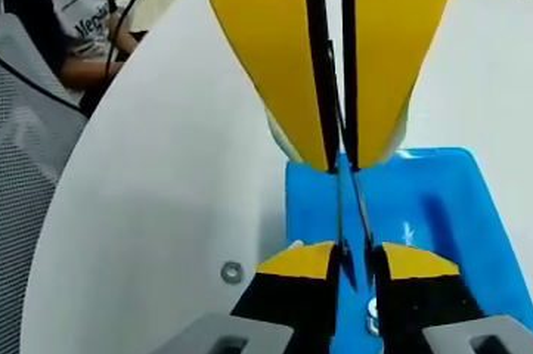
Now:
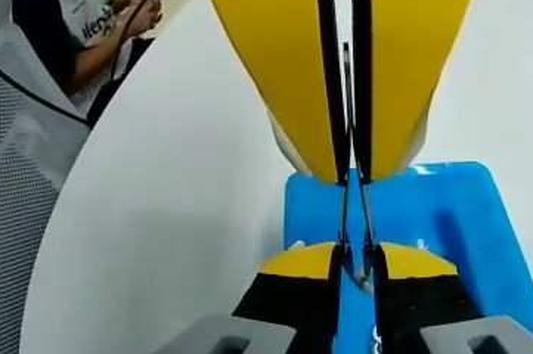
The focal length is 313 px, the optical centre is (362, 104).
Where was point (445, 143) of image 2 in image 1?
[432, 129]
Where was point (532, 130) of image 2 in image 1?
[515, 122]
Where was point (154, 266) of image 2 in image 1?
[152, 251]
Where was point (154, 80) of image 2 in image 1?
[148, 71]
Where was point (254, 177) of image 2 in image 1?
[249, 164]
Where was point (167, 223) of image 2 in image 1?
[164, 209]
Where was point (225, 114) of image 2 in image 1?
[219, 103]
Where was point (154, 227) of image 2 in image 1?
[151, 214]
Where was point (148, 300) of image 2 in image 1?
[147, 285]
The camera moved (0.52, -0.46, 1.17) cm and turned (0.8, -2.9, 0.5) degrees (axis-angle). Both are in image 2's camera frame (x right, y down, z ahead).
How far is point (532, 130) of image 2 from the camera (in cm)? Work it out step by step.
Match in image 1: (515, 122)
Lens distortion: too large to triangulate
Depth by eye ≈ 28.7 cm
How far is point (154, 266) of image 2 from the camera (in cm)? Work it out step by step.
Match in image 1: (152, 251)
Lens distortion: too large to triangulate
Depth by eye ≈ 15.4 cm
